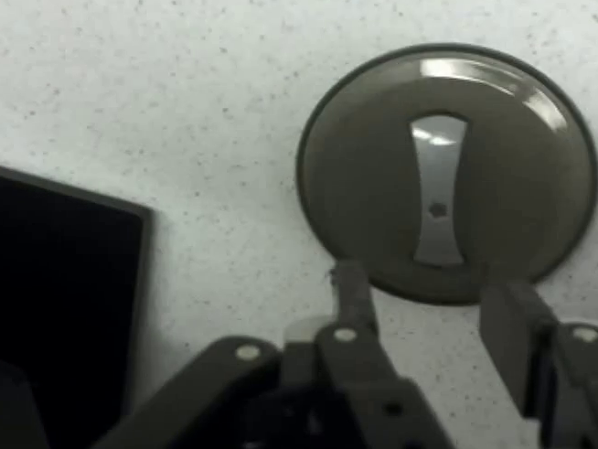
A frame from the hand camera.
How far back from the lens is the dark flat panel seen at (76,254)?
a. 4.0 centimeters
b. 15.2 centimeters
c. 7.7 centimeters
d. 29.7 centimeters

d

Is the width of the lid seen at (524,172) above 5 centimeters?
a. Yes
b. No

a

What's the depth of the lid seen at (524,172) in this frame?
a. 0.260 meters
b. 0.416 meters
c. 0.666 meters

a

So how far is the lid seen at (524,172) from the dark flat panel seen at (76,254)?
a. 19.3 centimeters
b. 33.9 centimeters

a

